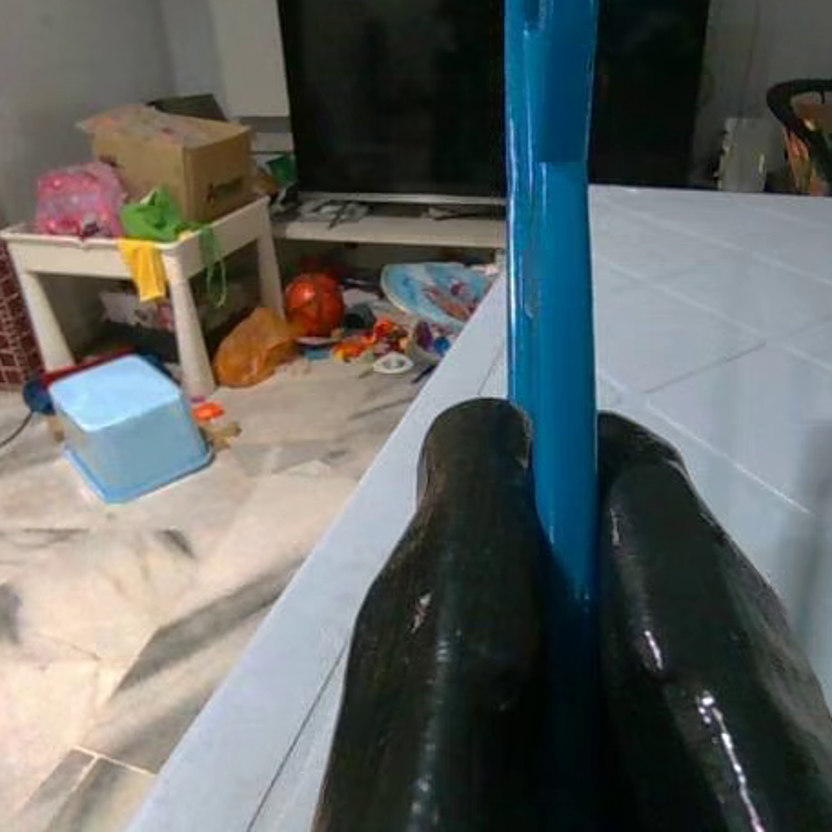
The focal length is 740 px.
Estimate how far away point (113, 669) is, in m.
1.07
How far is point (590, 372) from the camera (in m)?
0.08
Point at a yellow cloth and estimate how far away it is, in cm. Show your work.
Location: (142, 257)
Edges: (135, 240), (158, 298)
Apparent size = sqrt((158 - 135)**2 + (298 - 240)**2) = 62 px
Physical size ~ 13.1 cm
Distance from the camera = focal length * physical size / apparent size = 740 * 13.1 / 62 = 156.4 cm
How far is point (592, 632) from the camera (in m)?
0.07
